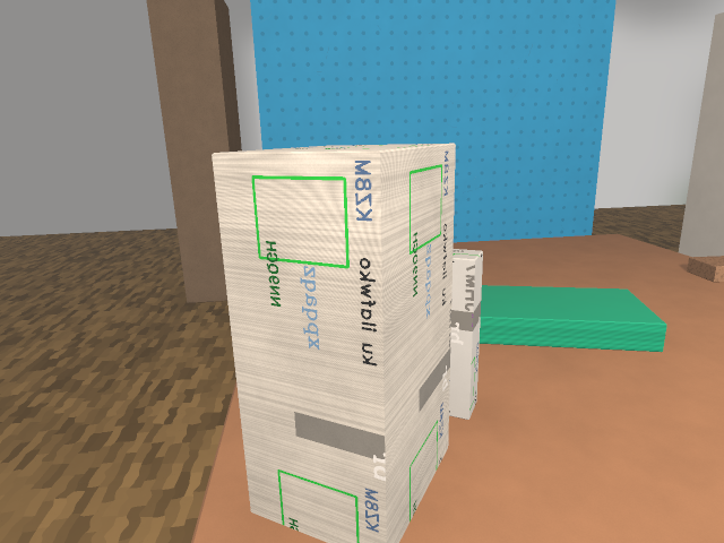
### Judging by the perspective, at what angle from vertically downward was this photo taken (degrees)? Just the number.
74

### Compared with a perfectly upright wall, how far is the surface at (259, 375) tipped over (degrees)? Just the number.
0

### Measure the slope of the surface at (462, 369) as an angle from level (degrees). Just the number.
90

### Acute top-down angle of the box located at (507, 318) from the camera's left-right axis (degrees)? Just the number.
10

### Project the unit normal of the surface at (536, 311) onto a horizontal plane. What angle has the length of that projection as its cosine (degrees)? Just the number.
90

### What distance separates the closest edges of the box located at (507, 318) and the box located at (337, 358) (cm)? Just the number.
15.4

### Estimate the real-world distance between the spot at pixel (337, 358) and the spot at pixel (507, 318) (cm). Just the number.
28.6

